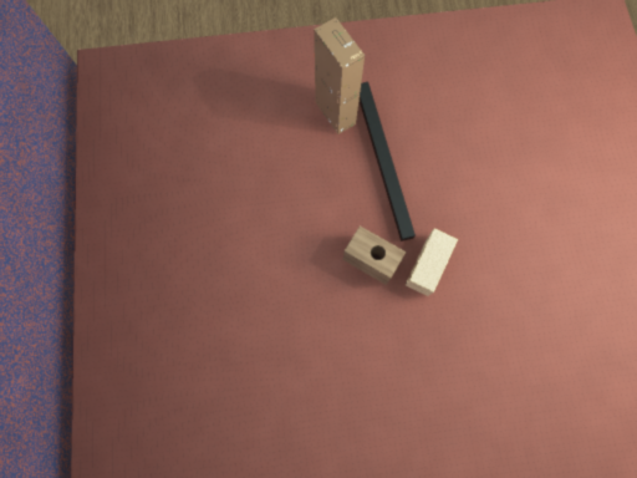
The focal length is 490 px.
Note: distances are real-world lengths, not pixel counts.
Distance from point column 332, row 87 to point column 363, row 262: 27cm
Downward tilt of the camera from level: 75 deg
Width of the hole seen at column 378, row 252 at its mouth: 2cm
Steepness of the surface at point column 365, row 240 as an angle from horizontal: 1 deg
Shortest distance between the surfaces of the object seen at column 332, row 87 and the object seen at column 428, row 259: 23cm
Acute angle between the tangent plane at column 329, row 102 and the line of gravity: 0 deg
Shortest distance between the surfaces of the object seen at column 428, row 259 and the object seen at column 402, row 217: 2cm
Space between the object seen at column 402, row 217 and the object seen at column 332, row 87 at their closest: 2cm
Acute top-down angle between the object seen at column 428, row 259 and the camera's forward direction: 29 deg
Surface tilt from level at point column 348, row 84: 90 deg
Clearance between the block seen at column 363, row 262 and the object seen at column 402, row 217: 3cm
